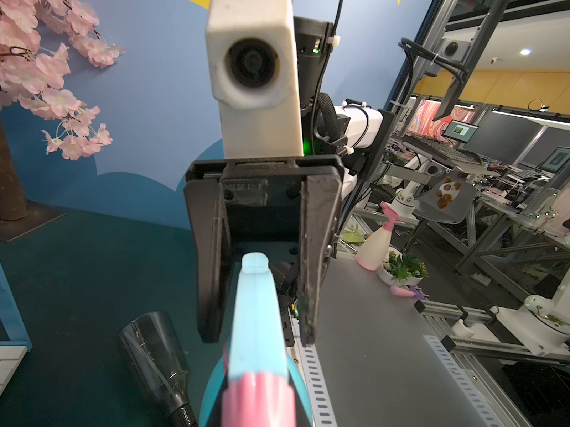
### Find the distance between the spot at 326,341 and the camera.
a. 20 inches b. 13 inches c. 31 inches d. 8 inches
a. 20 inches

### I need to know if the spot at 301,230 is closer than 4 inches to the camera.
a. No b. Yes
a. No

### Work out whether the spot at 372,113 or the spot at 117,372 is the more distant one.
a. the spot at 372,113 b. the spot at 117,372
a. the spot at 372,113

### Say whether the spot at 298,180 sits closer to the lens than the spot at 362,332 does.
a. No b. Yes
b. Yes

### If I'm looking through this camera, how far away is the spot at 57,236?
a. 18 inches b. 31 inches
a. 18 inches

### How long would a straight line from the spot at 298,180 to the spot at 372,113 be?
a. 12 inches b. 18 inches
b. 18 inches

